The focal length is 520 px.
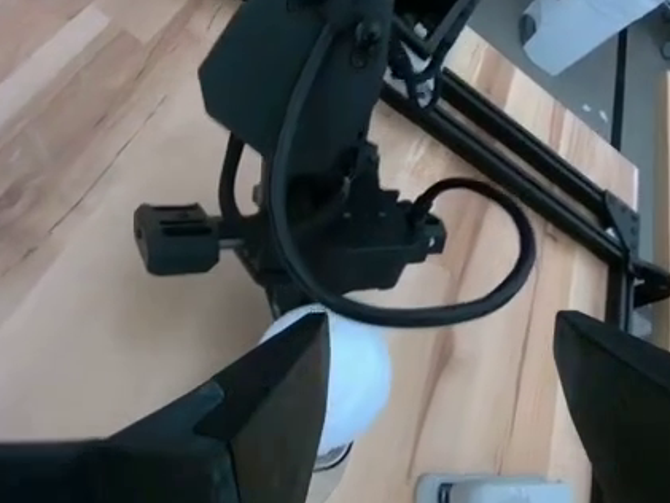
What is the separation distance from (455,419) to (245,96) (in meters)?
0.291

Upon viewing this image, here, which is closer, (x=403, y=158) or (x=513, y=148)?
(x=403, y=158)

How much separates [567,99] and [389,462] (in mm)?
2041

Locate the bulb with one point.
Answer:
[346, 370]

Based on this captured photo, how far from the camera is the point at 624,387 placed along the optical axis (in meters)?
0.073

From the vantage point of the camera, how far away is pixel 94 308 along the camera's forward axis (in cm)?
31.0

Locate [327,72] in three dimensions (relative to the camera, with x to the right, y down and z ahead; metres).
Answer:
(-0.003, -0.072, 0.206)

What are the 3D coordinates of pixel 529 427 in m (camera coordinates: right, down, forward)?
(0.161, 0.146, 0.416)

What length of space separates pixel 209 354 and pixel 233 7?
0.918 feet

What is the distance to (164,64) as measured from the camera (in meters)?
0.382

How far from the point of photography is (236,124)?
0.701 ft

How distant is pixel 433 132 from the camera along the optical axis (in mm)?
473

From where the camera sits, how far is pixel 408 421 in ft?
1.225

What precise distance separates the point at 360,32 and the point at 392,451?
0.280 meters

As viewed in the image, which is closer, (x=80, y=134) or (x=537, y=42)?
(x=80, y=134)

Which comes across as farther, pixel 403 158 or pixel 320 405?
pixel 403 158

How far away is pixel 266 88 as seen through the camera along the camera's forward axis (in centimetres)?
20.8

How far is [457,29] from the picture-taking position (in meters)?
0.266
